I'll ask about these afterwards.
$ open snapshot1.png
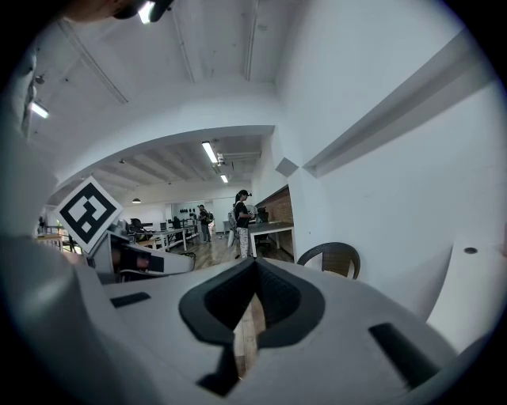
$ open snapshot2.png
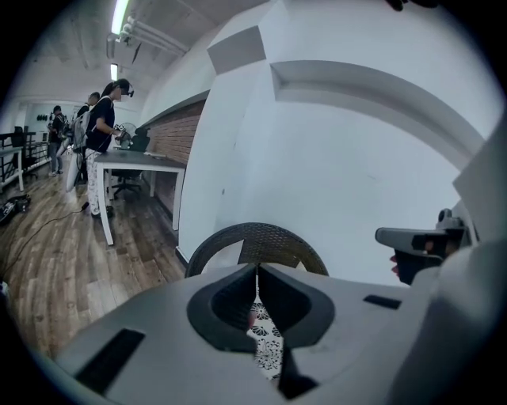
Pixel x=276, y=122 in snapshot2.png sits 58 centimeters from the camera.
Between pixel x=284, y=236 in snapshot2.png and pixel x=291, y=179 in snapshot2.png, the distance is 28 centimeters.
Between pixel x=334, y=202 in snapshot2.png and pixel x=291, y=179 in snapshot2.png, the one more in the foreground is pixel x=334, y=202 in snapshot2.png.
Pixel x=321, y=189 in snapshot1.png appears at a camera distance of 120 centimeters.
